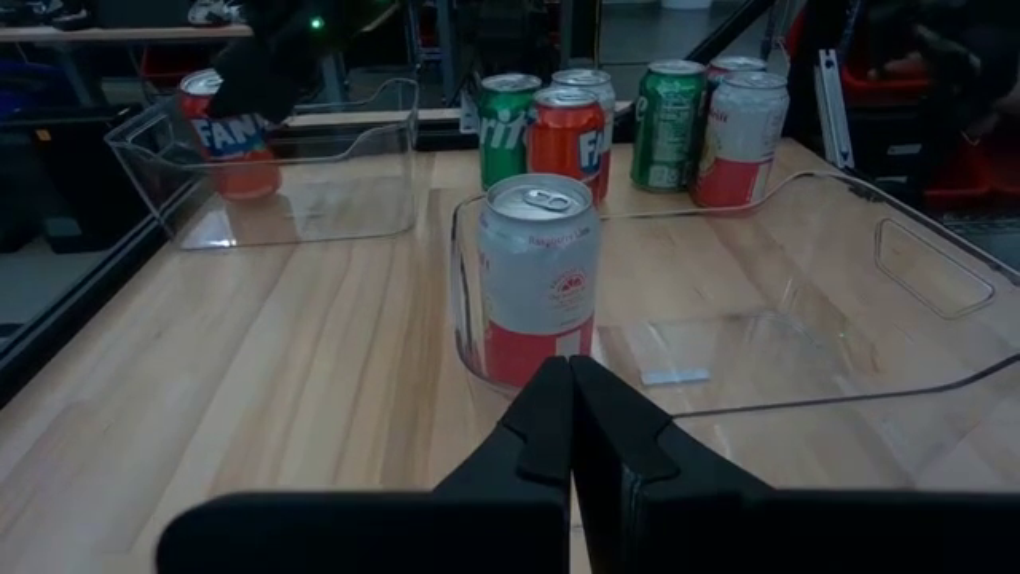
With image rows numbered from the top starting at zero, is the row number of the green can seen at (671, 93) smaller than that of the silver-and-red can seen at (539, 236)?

Yes.

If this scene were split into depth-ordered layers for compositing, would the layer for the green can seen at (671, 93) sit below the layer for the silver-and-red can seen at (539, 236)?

Yes.

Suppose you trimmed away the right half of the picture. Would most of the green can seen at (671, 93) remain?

No.

